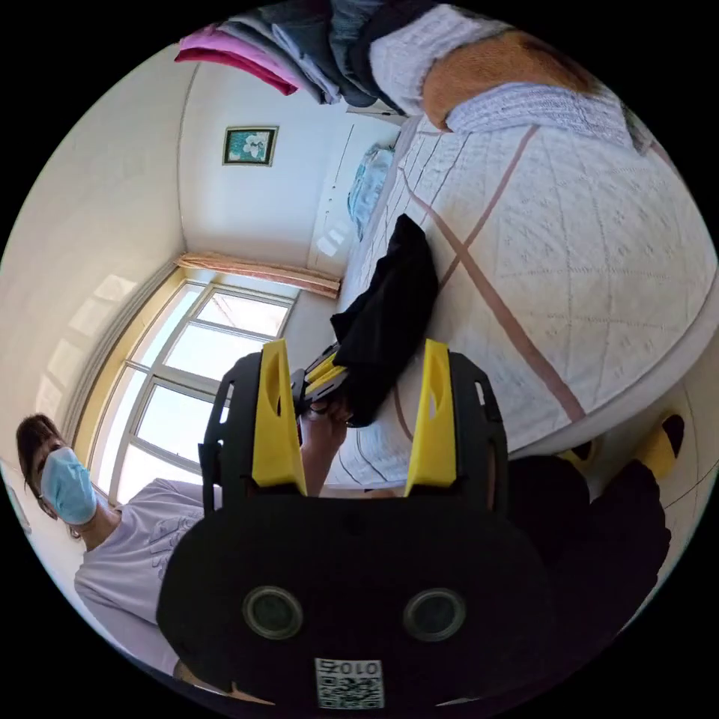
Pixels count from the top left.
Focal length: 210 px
**Question:** Between the point at (225, 221) and the point at (300, 237), what's the distance in cm? Just the number.
**Answer:** 116

**Question:** I'd like the distance from the camera to the point at (317, 552). [cm] Just the number.
**Answer:** 4

**Question:** How much farther than the point at (323, 197) is the point at (309, 231) from the camera in cm? Just the number.
**Answer:** 37

**Question:** Please estimate how far the point at (317, 552) lies from the point at (222, 278). [cm] Just the number.
**Answer:** 354

**Question:** Let me know whether the point at (225, 221) is farther from the camera than 420 cm. Answer yes or no.
**Answer:** no

